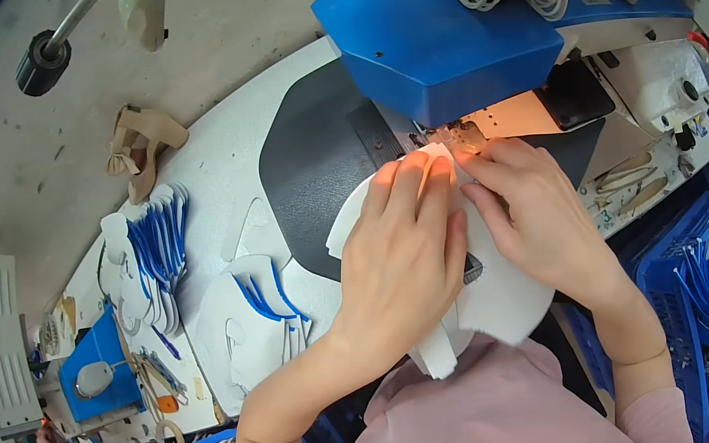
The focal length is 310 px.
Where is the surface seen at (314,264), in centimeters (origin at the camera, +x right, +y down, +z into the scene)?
(-3.1, 3.4, 23.8)

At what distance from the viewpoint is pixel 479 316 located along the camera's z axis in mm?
216

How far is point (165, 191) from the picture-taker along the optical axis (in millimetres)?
505

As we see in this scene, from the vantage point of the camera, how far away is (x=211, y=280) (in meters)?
0.464

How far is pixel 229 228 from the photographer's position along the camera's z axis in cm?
48.0

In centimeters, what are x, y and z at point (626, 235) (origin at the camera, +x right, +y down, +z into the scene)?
(80.0, 0.7, 63.3)

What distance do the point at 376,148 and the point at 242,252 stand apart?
1.029ft

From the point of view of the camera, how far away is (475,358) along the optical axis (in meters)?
0.365

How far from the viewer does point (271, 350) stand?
1.299 ft

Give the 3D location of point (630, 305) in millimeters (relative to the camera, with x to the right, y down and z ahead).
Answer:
(207, 56, 151)

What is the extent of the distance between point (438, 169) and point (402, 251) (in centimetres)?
7.4

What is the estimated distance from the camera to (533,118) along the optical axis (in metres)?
0.218

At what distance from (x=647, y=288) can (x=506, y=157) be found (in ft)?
1.789

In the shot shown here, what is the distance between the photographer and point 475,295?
21.2 cm

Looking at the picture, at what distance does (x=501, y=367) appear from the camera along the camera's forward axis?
31.1cm

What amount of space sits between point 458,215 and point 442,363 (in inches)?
4.57
